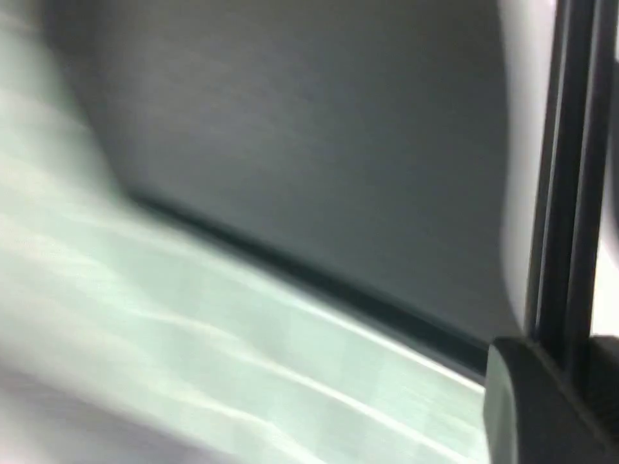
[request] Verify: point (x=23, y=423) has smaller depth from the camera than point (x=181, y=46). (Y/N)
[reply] N.
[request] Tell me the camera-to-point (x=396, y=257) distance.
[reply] Roughly 10.6 inches.
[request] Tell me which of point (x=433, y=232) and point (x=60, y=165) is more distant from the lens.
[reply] Point (x=60, y=165).
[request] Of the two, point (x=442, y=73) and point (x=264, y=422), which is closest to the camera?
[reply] Point (x=442, y=73).
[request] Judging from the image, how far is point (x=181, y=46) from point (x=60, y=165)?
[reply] Roughly 3.8 inches.
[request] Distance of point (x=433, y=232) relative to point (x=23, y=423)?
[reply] Roughly 11.6 inches.
